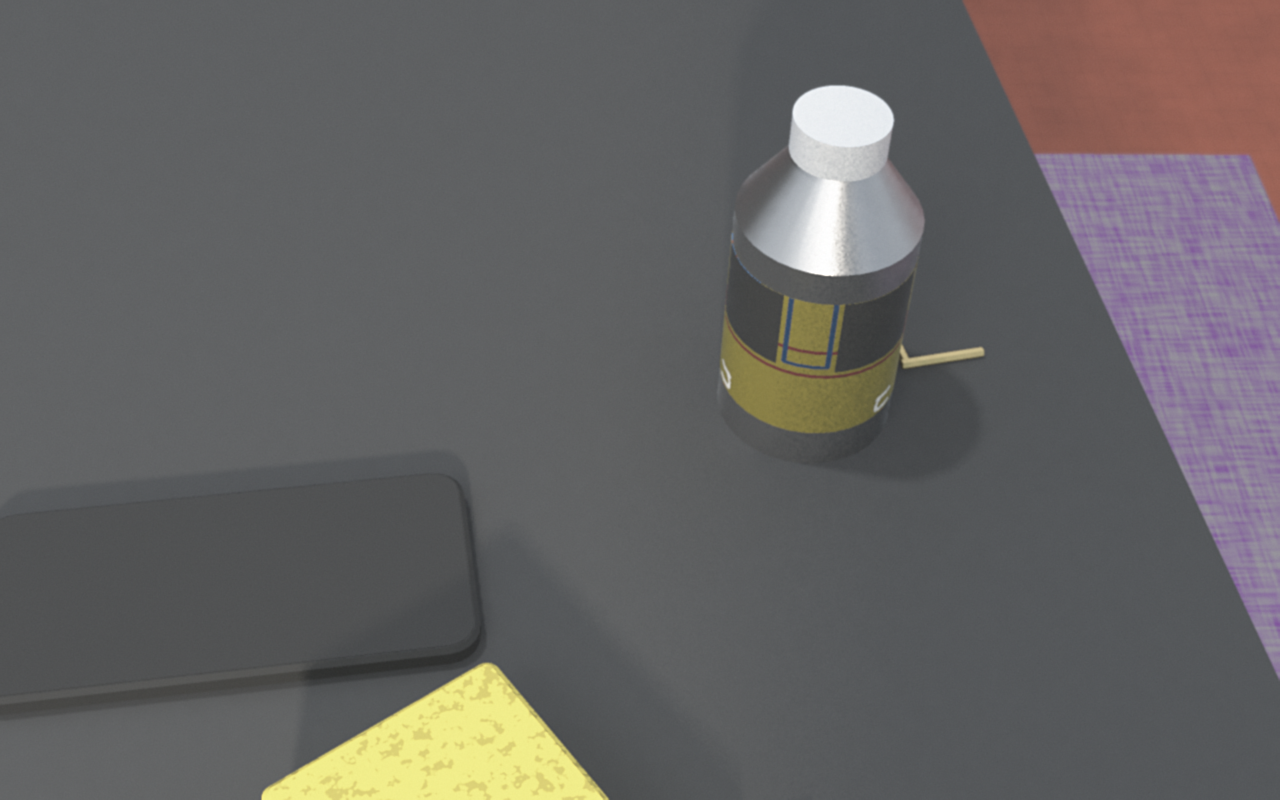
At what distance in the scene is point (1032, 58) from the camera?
1850mm

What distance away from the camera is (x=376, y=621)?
53.7 cm

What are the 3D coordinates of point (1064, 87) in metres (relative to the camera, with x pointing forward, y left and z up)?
(1.816, -0.433, 0.319)

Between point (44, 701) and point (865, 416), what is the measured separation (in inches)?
10.66

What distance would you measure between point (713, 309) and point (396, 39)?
0.210 meters

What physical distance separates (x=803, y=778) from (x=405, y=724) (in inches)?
4.64

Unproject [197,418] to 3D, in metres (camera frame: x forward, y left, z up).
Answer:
(0.604, 0.150, -0.006)

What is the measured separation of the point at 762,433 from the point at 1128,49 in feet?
4.621

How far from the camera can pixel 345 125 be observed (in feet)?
2.356

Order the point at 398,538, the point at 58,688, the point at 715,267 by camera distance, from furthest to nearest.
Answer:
the point at 715,267 → the point at 398,538 → the point at 58,688

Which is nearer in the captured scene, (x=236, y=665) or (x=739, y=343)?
(x=236, y=665)

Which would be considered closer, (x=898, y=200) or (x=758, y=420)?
(x=898, y=200)

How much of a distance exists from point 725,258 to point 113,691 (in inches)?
10.87

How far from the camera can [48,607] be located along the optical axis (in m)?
0.536

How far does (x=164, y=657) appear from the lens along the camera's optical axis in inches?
20.68

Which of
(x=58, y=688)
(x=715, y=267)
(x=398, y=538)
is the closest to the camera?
(x=58, y=688)

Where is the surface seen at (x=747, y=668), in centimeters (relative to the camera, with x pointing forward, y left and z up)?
(53.9, -3.3, -8.1)

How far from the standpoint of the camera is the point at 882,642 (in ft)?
1.798

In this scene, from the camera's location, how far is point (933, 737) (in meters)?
0.525

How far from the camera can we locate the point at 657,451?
0.600 meters

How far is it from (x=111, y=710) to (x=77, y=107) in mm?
298

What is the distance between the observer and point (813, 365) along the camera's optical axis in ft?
1.855

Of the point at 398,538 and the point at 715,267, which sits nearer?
the point at 398,538
